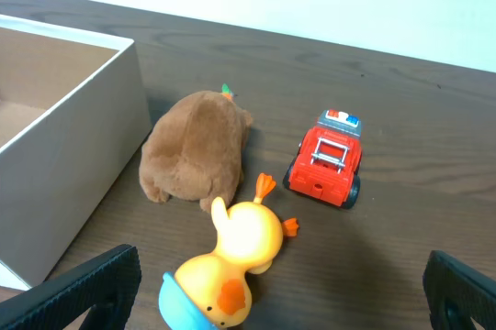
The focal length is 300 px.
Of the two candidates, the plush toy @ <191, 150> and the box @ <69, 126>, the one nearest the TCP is the plush toy.
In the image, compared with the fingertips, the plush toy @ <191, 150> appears higher.
